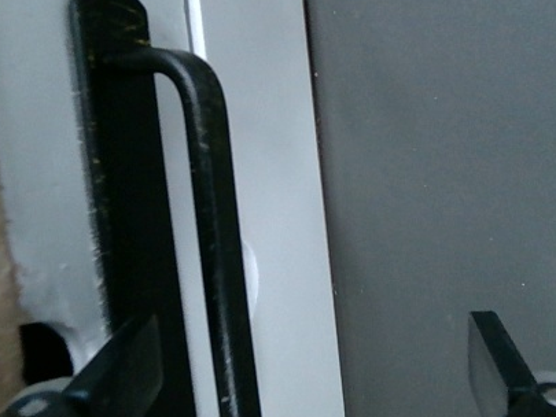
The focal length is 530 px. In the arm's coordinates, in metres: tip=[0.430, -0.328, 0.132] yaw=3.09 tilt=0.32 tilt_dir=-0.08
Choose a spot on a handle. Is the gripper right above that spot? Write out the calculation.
Handle: pixel (111, 25)
Where the gripper would land: (411, 237)
Error right in the picture ≈ -0.055 m
Error up in the picture ≈ 0.099 m
Picture right, in the arm's axes = (cos(yaw), sin(yaw)) = (cos(3.09), sin(3.09)) = (-0.999, 0.052)
Picture up, in the arm's axes = (-sin(yaw), cos(yaw)) = (-0.052, -0.999)
Move = error right · picture right + error up · picture up = -0.055 · (-0.999, 0.052) + 0.099 · (-0.052, -0.999) = (0.050, -0.102) m
Target = tip + move = (0.430, -0.328) + (0.050, -0.102) = (0.480, -0.430) m
Distance to move = √(0.050² + (-0.102)²) = 0.114 m
Lined up (within 0.02 m)? 0.114 ≥ 0.02, so no
